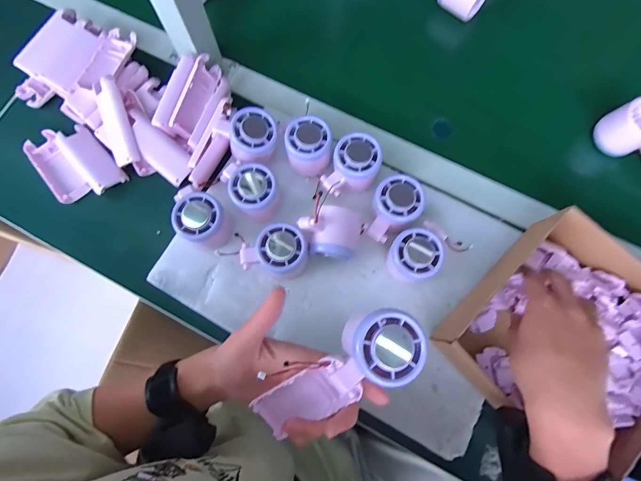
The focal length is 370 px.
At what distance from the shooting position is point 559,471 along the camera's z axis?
0.875ft

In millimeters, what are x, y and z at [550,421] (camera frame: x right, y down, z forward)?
(172, 135, 279)

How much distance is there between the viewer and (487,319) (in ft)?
1.40

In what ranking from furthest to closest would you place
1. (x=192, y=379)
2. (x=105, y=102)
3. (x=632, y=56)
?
(x=632, y=56), (x=105, y=102), (x=192, y=379)

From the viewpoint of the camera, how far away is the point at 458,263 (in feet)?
1.49

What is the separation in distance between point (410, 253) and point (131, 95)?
408mm

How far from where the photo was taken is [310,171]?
463 millimetres

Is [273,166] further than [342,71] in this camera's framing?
No

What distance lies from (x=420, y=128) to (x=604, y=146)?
0.45 metres

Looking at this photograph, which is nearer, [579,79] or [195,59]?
[195,59]

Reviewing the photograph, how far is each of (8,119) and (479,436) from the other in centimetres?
73.8

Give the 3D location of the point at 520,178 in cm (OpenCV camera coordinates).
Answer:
(43.5, -13.4, 81.1)

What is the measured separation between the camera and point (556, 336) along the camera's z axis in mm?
312

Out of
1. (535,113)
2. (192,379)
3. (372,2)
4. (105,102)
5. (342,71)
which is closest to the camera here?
(192,379)

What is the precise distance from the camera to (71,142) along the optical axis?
19.50 inches

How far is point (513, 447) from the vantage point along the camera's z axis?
0.32m

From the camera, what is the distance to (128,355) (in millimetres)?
532

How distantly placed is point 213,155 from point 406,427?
391 mm

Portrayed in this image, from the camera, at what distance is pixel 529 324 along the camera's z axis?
0.33 meters

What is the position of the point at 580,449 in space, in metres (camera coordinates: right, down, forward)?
(0.183, 0.147, 0.263)

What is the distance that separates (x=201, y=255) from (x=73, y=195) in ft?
0.63

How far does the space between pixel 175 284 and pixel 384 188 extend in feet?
0.90

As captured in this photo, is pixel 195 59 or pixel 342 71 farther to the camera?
pixel 342 71
